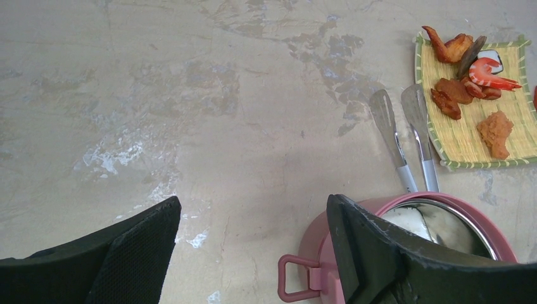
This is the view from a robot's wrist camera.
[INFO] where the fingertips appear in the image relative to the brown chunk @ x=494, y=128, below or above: below
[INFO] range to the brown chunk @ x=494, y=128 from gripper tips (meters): 0.422
